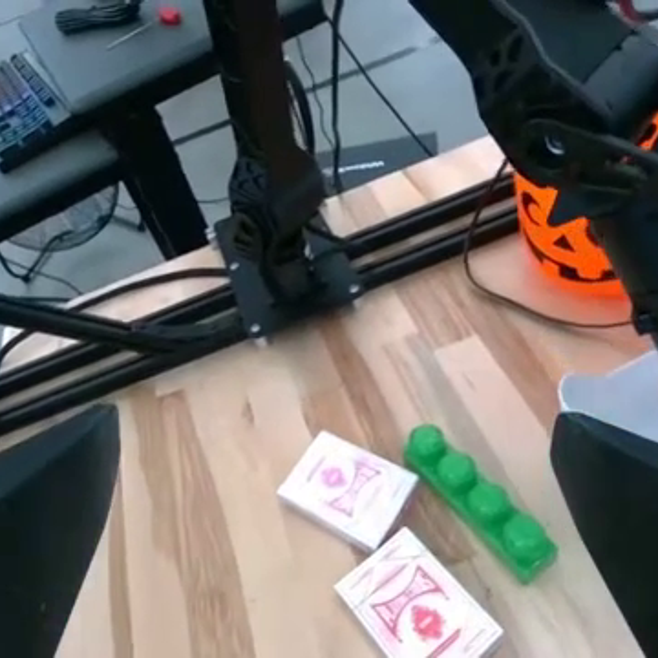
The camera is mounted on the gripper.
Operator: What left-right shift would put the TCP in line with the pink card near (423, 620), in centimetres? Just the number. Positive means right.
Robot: 7.9
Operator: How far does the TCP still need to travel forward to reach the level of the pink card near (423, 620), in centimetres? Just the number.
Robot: 19.6
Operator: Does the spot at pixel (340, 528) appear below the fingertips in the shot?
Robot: yes
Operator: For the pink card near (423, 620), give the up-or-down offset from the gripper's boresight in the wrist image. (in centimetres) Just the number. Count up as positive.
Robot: -25.3
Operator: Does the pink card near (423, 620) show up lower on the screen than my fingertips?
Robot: yes
